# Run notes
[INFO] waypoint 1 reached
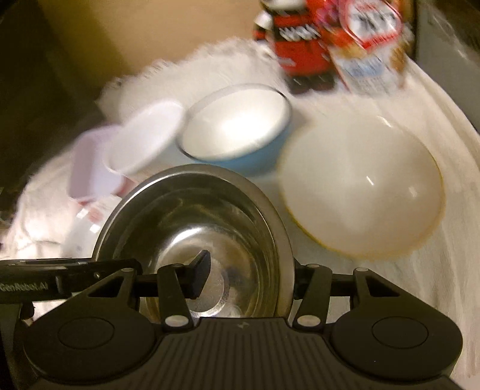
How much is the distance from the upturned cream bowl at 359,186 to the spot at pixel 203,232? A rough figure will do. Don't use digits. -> seventeen centimetres
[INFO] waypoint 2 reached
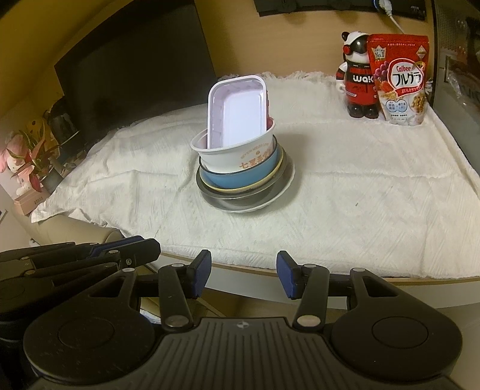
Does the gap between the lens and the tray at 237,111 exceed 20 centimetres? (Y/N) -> Y
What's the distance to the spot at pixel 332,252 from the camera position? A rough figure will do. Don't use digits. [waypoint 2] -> thirty-three centimetres
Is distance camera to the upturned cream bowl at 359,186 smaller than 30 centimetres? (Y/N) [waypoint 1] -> Y
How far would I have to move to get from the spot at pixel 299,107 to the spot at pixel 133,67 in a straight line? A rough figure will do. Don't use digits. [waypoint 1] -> thirty-nine centimetres
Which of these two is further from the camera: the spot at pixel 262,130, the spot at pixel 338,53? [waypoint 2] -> the spot at pixel 338,53
